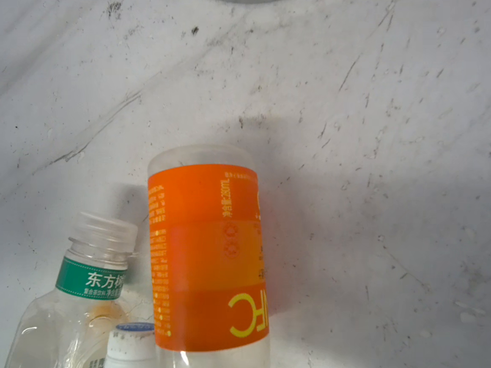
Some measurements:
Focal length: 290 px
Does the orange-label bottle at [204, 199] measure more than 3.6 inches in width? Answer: nope
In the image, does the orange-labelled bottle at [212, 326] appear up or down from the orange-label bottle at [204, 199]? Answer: down
